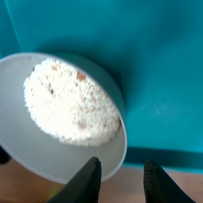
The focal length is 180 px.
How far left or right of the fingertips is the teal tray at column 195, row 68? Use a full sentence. Compared with the fingertips, the teal tray at column 195, row 68 sits off to the side by 5.7 centimetres to the right.
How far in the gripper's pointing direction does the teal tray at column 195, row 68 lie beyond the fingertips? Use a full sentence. The forward offset of the teal tray at column 195, row 68 from the gripper's fingertips along the approach axis is 6.9 centimetres.
